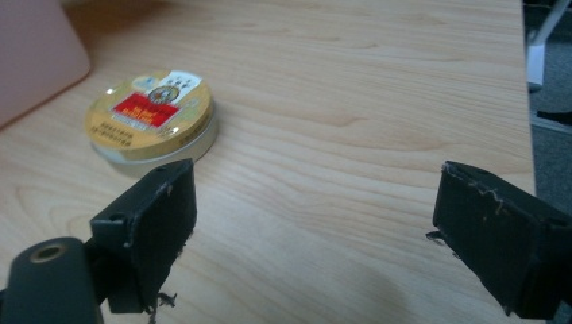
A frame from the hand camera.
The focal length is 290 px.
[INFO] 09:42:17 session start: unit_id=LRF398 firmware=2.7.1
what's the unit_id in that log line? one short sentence The unit_id is LRF398.
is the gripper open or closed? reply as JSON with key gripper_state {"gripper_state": "open"}
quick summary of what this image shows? A round yellow tin with a red label sits on a light wood-grain table, with two black gripper fingers in the foreground and part of a pinkish object at the upper left.
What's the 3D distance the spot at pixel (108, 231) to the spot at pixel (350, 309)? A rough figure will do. 9 cm.
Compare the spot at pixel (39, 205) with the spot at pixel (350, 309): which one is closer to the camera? The spot at pixel (350, 309).
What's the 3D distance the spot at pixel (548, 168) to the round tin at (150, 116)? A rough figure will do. 102 cm.
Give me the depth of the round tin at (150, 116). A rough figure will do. 16 cm.
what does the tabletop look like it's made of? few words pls Light wood or wood-grain laminate
